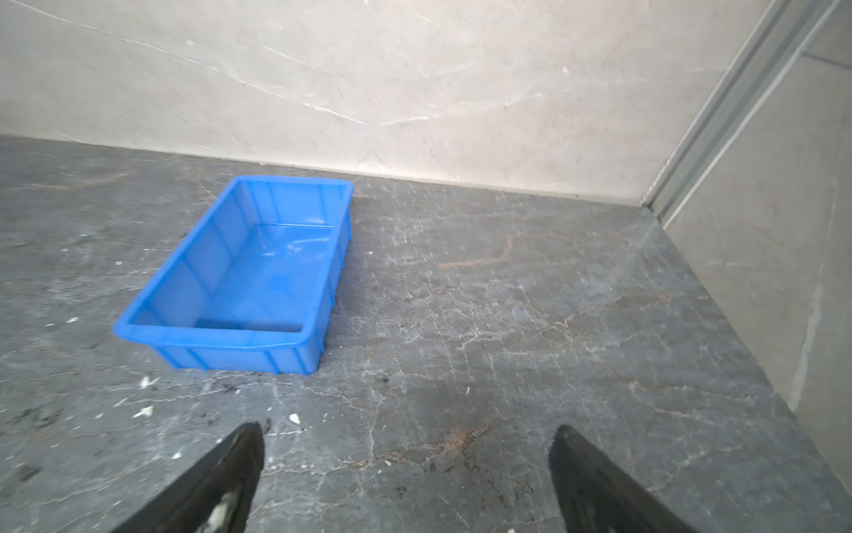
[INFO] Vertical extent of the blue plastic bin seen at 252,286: 2.4 inches
